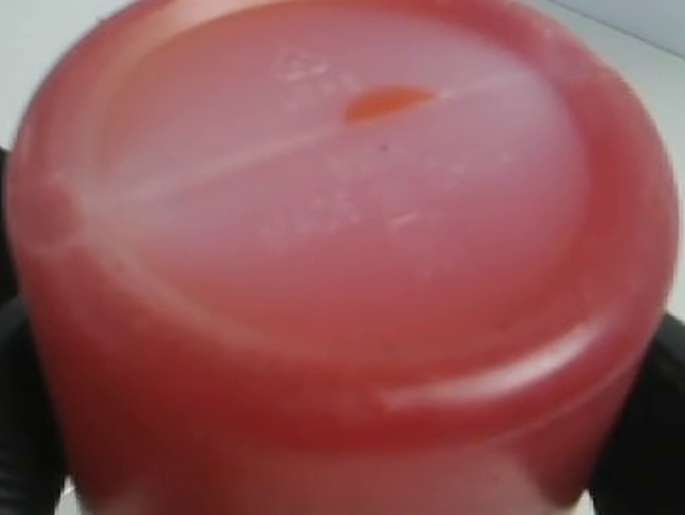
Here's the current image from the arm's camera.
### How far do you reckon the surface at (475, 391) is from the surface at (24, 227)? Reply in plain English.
Measured point to point, the surface at (475, 391) and the surface at (24, 227) are 1.6 in apart.

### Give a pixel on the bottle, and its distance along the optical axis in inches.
(334, 217), 3.3 in

